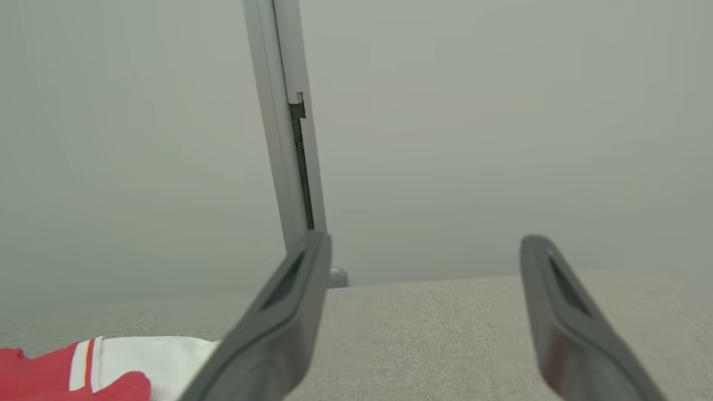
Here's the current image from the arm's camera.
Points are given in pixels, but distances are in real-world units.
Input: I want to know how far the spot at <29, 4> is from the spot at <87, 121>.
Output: The spot at <29, 4> and the spot at <87, 121> sit about 0.149 m from each other.
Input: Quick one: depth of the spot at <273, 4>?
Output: The range from the camera to the spot at <273, 4> is 0.626 m.
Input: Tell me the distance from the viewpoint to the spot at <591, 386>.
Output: The depth at the spot at <591, 386> is 0.067 m.
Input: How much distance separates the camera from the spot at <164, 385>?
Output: From where the picture was taken, the spot at <164, 385> is about 0.314 m away.
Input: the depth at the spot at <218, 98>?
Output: The spot at <218, 98> lies at roughly 0.663 m from the camera.
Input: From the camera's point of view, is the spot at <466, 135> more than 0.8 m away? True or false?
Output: false
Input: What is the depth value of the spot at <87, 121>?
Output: In camera coordinates, the spot at <87, 121> has a depth of 0.690 m.
